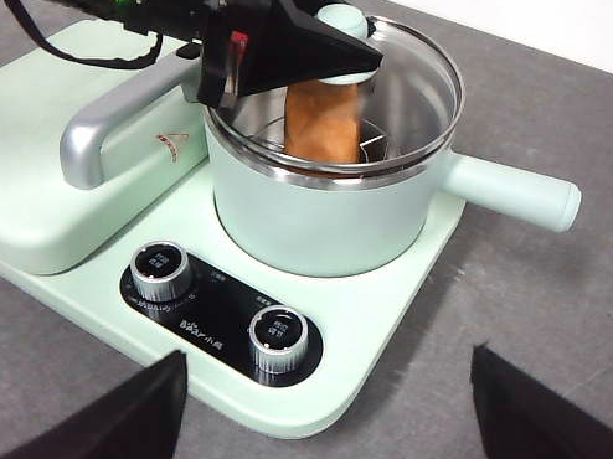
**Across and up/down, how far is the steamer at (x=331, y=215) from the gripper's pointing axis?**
0.2cm right, 3.1cm down

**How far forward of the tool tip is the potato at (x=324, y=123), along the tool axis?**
23.3cm

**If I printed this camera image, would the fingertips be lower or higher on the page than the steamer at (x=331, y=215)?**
lower

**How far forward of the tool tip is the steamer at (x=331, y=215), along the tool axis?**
19.0cm

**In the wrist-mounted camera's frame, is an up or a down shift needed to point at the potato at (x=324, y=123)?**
up

